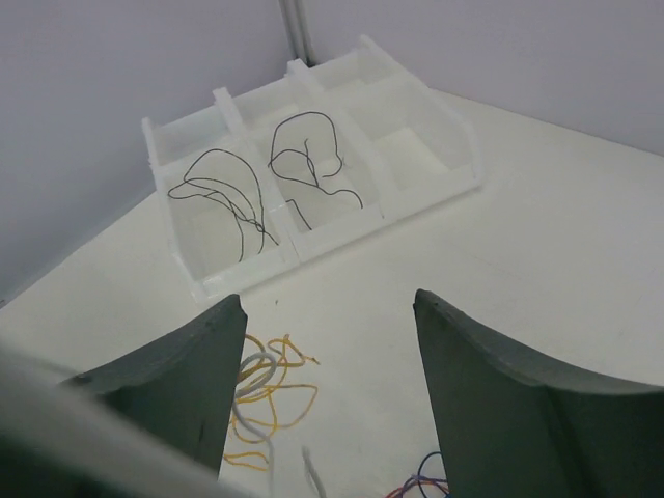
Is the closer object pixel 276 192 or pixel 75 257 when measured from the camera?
pixel 276 192

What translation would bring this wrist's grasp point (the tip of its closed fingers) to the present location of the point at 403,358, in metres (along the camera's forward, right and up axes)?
(0.239, 0.068, -0.082)

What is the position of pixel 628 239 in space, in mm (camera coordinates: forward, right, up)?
(426, 314, 17)

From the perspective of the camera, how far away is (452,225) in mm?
473

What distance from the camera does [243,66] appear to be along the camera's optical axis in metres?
0.694

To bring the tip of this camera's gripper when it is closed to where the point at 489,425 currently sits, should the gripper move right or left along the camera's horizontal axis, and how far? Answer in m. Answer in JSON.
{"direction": "right", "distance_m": 0.033}

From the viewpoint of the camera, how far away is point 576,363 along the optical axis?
1.180 feet

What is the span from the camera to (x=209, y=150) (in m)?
0.444

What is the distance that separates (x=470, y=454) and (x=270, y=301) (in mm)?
371

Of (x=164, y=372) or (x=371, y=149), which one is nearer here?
(x=164, y=372)

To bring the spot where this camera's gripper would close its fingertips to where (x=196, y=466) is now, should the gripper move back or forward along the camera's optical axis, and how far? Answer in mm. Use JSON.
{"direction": "back", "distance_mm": 52}

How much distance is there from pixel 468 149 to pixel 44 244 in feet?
1.976

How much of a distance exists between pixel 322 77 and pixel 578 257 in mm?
471

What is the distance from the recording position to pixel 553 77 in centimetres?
50.7

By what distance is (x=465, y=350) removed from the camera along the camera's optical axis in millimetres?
96

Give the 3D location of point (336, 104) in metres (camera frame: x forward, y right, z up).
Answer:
(0.525, 0.004, 0.195)

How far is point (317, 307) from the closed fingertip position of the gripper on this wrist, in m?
0.290

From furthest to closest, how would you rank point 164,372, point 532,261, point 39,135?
point 39,135 > point 532,261 > point 164,372

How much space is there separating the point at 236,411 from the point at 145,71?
49.1cm

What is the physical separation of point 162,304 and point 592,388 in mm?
477

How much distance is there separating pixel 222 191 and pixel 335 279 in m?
0.187

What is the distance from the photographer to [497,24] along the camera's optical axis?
509 millimetres

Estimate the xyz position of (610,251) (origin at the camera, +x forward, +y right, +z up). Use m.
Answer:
(0.420, 0.291, 0.003)

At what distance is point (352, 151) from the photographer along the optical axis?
493 mm

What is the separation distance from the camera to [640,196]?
0.455 meters

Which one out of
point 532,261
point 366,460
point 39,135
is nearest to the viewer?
point 366,460
